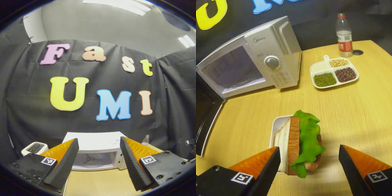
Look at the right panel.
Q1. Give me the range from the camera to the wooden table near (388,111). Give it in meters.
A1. 0.231m

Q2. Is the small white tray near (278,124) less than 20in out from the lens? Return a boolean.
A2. true

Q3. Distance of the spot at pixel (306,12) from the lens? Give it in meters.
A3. 0.462m

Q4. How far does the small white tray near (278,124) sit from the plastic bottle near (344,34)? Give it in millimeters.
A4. 423mm

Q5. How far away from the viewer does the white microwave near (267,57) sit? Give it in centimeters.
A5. 31.5cm

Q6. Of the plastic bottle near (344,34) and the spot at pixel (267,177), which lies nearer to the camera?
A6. the spot at pixel (267,177)

